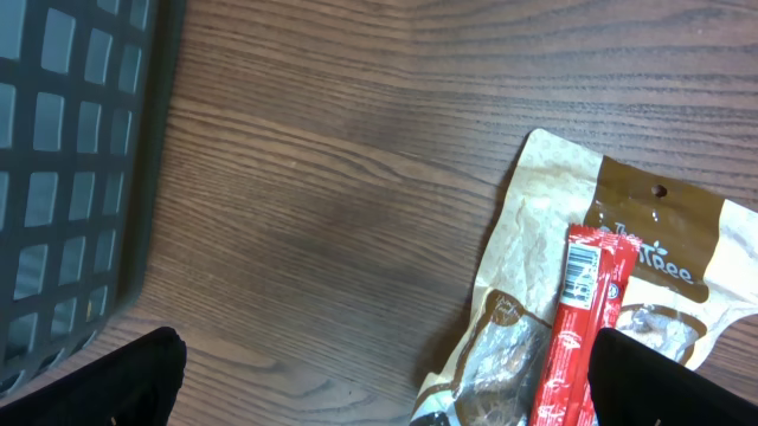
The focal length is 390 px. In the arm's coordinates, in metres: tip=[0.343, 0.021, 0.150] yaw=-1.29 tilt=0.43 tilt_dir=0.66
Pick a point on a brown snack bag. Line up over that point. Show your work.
Brown snack bag: pixel (691, 295)
Where the gripper would land: (418, 252)
Error right in the picture ≈ 0.148 m
Error up in the picture ≈ -0.015 m
Picture right, in the arm's axes = (cos(yaw), sin(yaw)) = (cos(-1.29), sin(-1.29)) = (0.277, -0.961)
Picture up, in the arm's axes = (-sin(yaw), cos(yaw)) = (0.961, 0.277)
Move = error right × picture right + error up × picture up = 0.148 × (0.277, -0.961) + (-0.015) × (0.961, 0.277) = (0.027, -0.146) m
Goal = tip + move = (0.343, 0.021) + (0.027, -0.146) = (0.370, -0.125) m
Distance to move = √(0.027² + (-0.146)²) = 0.148 m
Lined up before moving (within 0.02 m)? 0.148 ≥ 0.02, so no
